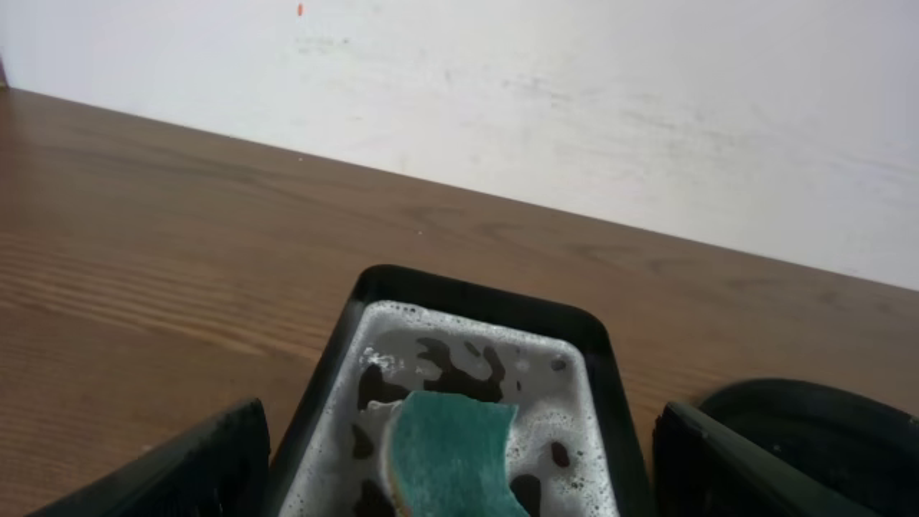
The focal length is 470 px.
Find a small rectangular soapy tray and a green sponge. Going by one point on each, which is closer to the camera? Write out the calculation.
Small rectangular soapy tray: at (461, 299), depth: about 35.6 cm
Green sponge: at (448, 438), depth: about 25.0 cm
Comparison: 25.0 < 35.6
Closer: green sponge
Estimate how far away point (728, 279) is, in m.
0.560
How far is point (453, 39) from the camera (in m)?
0.510
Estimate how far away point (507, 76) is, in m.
0.531
